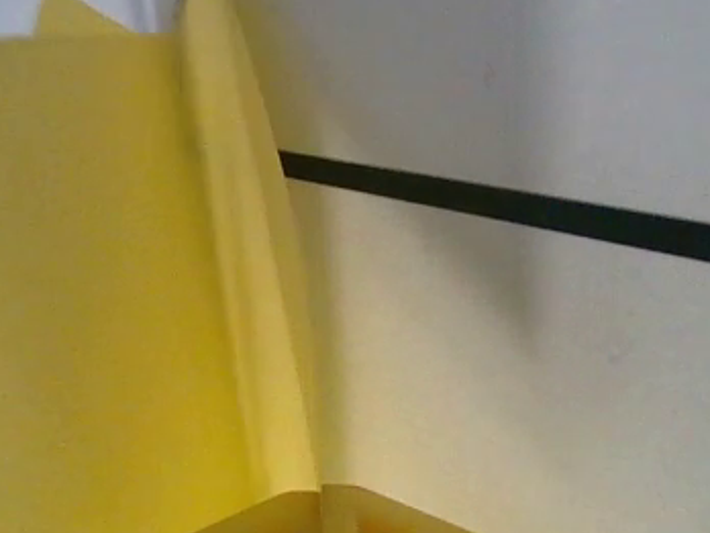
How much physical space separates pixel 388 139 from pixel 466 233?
0.018 m

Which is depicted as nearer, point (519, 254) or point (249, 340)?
point (519, 254)

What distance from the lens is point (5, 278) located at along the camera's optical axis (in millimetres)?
102

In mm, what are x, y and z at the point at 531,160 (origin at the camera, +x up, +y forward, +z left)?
(13, 96, -21)

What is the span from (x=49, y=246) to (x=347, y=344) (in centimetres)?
4.3

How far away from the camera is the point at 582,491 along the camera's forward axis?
3.70 inches

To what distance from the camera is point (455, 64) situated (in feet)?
0.335

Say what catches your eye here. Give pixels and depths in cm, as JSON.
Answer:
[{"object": "paper plane", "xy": [88, 291], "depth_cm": 10.7}]

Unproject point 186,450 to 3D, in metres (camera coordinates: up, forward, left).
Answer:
(-0.026, 0.113, 0.024)

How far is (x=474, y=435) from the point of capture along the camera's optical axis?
4.05 inches

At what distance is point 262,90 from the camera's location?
0.411 feet

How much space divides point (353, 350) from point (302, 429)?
0.044 ft

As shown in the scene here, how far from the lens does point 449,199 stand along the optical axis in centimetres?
10.4

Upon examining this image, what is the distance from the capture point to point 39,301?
0.104 metres

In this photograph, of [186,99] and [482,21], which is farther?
[186,99]

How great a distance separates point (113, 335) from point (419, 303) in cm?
4.2

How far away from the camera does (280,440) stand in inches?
4.56
